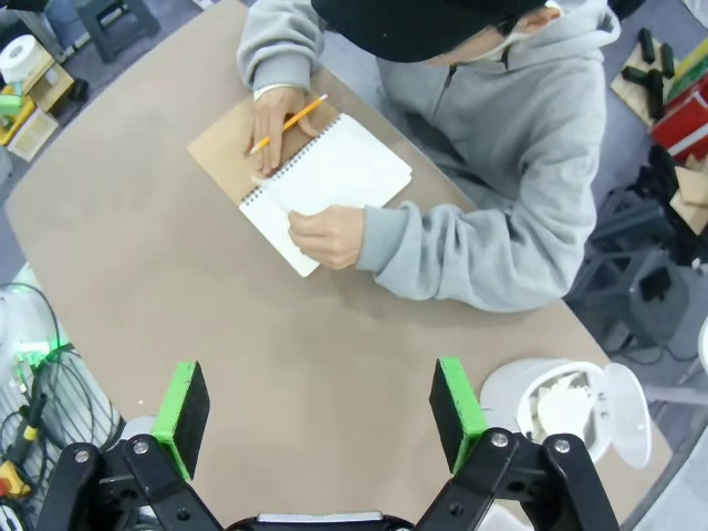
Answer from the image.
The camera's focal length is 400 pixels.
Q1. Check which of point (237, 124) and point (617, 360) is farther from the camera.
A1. Point (617, 360).

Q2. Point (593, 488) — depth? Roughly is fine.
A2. 75 millimeters.

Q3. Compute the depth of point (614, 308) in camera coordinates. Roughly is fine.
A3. 1129 millimeters.

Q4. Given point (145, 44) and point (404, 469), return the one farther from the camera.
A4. Point (145, 44).

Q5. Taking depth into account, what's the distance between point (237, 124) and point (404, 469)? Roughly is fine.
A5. 560 millimeters.

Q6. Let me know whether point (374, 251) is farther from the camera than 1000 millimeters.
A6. No.

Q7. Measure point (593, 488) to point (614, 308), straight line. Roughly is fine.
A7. 1322 millimeters.

